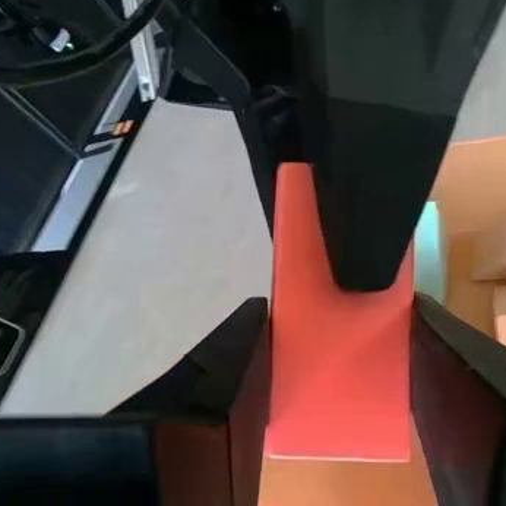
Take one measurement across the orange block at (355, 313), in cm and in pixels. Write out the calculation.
Real span ≈ 2.8 cm
Opposite edges: (272, 310), (411, 315)
Apparent span = sqrt((411 - 272)^2 + (315 - 310)^2) = 139 px
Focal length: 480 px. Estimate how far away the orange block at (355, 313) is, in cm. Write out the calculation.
Depth = focal length * real span / apparent span = 480 * 2.8 / 139 = 9.7 cm
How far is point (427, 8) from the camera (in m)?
0.076
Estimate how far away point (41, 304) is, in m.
0.430
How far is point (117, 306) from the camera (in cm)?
38.8
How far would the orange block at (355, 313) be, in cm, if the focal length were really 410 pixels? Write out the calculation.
Depth = focal length * real span / apparent span = 410 * 2.8 / 139 = 8.3 cm
